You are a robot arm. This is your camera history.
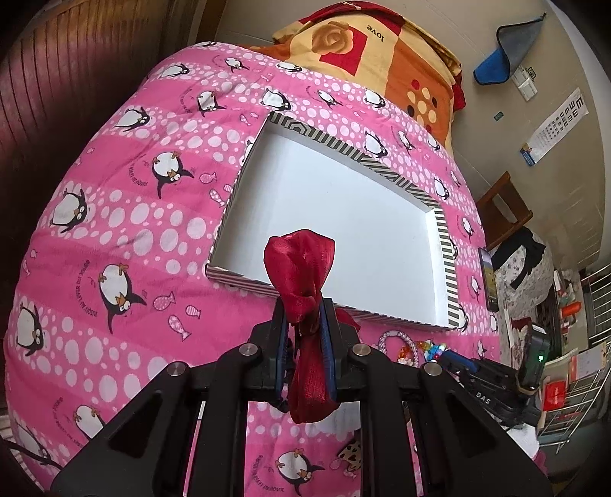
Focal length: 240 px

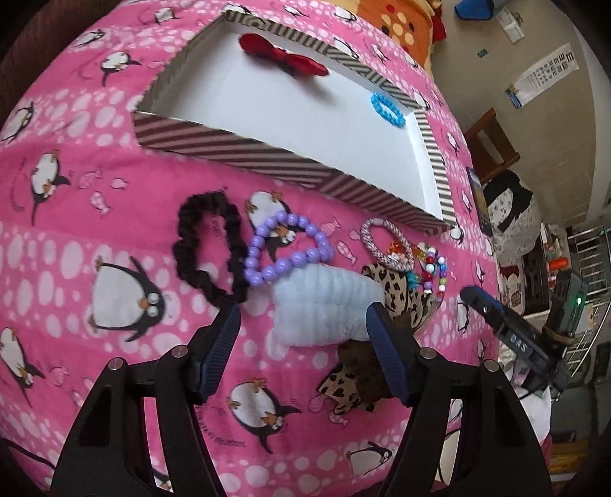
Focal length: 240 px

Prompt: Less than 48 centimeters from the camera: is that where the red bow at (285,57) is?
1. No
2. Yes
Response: 2

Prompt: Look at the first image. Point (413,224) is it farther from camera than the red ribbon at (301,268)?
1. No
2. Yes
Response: 2

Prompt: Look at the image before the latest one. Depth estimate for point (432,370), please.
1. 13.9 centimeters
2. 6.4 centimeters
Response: 2

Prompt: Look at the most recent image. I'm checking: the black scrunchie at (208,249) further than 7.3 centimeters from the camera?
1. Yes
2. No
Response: 1

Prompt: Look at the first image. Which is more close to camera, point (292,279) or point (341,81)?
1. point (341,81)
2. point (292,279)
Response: 2

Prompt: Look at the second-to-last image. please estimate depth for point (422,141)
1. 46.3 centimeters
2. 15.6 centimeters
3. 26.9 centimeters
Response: 1

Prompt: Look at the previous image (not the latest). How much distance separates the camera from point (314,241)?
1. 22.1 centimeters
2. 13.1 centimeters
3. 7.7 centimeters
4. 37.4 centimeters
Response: 2

